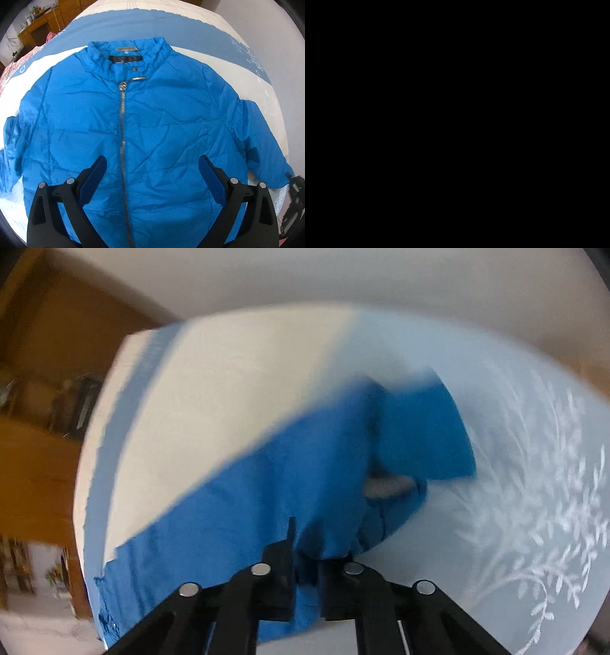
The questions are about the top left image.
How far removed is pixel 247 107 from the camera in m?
0.19

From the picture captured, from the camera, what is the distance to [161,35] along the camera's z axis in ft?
0.88

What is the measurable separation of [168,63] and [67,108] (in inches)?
8.06

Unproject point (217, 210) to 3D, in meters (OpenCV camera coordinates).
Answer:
(0.109, 0.143, 0.136)

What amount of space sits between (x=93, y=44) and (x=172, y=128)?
24.5cm

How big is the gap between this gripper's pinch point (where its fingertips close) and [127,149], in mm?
44

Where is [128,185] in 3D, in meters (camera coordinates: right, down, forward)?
(-0.032, 0.081, 0.143)

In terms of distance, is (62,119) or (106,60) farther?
(106,60)

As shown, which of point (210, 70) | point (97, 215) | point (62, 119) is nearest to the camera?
point (97, 215)

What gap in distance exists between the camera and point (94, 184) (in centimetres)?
7.8

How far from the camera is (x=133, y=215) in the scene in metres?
0.13

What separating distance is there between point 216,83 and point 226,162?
0.16 meters

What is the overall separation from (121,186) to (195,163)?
4.45 inches

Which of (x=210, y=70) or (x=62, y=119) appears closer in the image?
(x=62, y=119)

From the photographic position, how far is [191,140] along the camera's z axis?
173 mm

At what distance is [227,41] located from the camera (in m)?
0.35

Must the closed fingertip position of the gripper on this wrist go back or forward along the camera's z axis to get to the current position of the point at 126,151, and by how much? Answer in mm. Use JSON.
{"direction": "forward", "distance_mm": 26}

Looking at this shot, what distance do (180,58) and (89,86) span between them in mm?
192

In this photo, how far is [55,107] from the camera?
0.15 m

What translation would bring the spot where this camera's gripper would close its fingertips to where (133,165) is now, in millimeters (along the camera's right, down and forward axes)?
(-25, 20, 22)

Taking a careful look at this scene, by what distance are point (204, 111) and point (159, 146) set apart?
0.331 feet

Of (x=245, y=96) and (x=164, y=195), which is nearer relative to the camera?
(x=164, y=195)

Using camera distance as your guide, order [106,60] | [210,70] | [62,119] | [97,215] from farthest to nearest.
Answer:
[210,70] → [106,60] → [62,119] → [97,215]

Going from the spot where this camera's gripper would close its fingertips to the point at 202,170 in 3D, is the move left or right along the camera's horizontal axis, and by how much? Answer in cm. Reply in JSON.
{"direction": "right", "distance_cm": 4.7}

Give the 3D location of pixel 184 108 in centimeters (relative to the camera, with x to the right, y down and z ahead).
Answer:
(5.3, -2.7, 18.7)

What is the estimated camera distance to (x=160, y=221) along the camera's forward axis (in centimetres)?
12.7

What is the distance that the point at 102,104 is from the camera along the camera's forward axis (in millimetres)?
168
